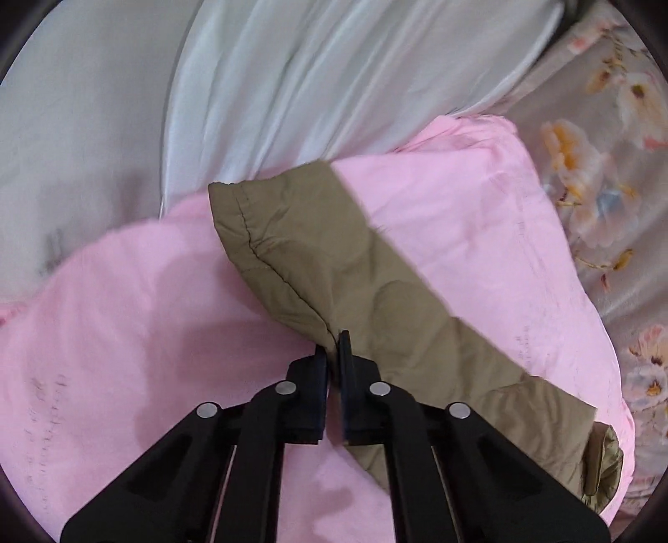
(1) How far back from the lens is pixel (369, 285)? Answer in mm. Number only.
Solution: 142
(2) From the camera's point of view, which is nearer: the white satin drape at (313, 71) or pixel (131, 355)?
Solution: pixel (131, 355)
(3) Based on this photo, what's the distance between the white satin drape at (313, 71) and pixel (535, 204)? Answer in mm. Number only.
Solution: 338
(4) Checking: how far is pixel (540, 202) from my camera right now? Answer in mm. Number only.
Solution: 286
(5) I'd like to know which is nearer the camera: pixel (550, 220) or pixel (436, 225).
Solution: pixel (436, 225)
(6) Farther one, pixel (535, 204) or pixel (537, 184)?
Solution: pixel (537, 184)
